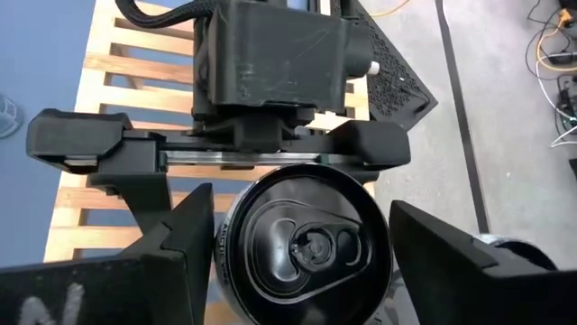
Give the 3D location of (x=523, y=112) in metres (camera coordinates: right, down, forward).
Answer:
(1.558, -0.353, 1.949)

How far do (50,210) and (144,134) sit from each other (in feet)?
0.993

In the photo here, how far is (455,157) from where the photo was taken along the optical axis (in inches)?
65.76

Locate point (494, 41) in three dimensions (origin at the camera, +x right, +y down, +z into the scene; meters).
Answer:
(1.432, -0.868, 2.046)

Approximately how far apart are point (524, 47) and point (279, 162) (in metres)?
2.756

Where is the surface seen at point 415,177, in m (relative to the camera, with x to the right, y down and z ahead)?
(0.652, 0.066, 1.545)

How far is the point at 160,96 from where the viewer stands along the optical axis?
240mm

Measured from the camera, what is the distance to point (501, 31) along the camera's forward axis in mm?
2101

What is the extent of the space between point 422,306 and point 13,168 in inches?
17.18

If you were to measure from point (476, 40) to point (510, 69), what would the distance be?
0.327 m

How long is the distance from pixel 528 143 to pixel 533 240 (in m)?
0.629

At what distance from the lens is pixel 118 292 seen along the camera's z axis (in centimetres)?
4.3

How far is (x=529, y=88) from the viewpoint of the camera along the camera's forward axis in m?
2.035

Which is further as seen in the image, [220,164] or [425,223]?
[220,164]

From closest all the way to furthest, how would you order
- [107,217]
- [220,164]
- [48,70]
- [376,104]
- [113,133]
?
[113,133] < [220,164] < [107,217] < [48,70] < [376,104]

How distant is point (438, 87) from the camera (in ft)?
5.803

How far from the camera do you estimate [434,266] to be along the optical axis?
0.258 feet

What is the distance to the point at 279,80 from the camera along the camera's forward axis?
9.8cm

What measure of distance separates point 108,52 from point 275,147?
0.601 ft

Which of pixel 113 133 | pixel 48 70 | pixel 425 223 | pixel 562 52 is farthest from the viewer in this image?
pixel 562 52

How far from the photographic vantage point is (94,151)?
4.64 inches

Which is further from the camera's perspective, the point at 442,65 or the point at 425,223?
the point at 442,65

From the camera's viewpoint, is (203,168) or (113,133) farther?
(203,168)
